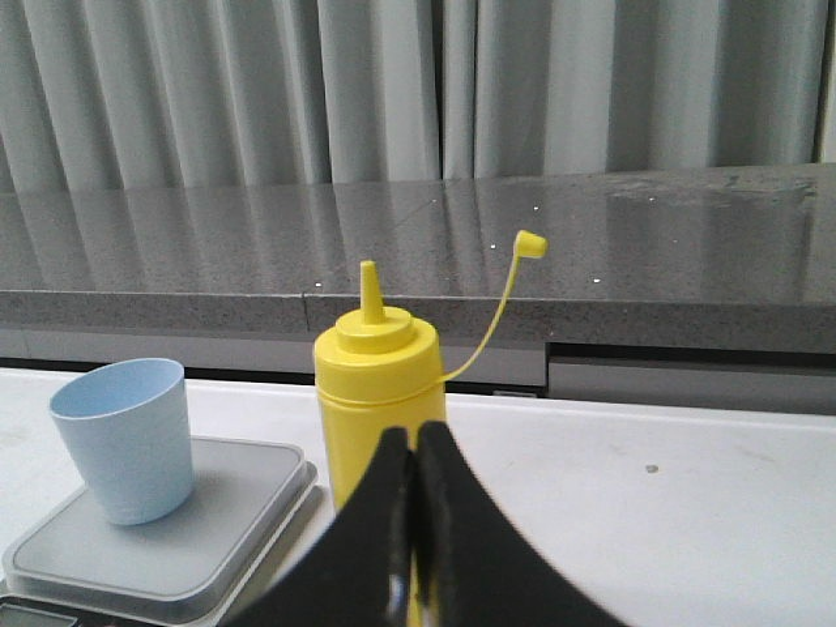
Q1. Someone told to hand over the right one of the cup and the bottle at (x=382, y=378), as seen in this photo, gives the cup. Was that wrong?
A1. yes

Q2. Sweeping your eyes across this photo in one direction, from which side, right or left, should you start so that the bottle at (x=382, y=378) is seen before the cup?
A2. right

